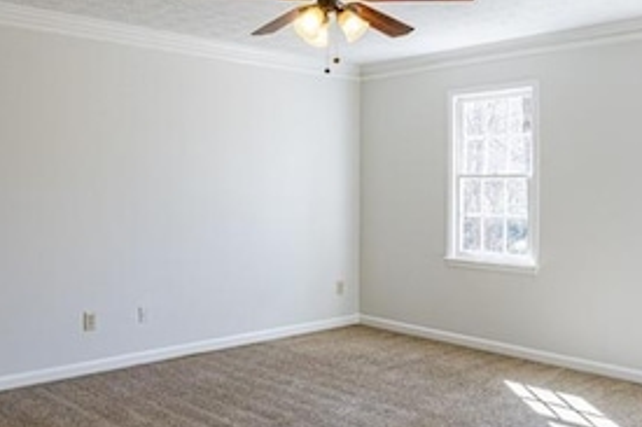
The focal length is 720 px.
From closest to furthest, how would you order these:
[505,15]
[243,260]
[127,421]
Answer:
[127,421] < [505,15] < [243,260]

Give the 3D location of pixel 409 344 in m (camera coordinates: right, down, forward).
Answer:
(0.76, 1.14, 6.32)

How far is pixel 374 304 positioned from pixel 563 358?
1979 millimetres

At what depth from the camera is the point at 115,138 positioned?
534cm

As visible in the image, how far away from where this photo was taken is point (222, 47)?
5.89m

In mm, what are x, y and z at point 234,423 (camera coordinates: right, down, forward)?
(-513, 1228, 4204)

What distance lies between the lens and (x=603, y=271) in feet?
17.7

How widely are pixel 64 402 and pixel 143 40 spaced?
106 inches

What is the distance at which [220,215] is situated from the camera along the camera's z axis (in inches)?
236

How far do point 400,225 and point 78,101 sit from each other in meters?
3.13

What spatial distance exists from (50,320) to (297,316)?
2330 millimetres

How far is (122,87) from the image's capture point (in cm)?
536

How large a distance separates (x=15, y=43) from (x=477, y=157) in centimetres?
379

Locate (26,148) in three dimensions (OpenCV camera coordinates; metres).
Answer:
(-2.04, -0.45, 4.89)

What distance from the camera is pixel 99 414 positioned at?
434 cm

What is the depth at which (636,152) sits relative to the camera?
5.20 meters

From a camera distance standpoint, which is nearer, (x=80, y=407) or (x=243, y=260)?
(x=80, y=407)

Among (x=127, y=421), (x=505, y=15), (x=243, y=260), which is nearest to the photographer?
(x=127, y=421)

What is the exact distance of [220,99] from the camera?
5956 millimetres

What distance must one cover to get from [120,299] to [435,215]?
112 inches

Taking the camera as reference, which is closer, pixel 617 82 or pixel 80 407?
pixel 80 407

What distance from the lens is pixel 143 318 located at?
5.54 meters

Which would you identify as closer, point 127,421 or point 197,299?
point 127,421
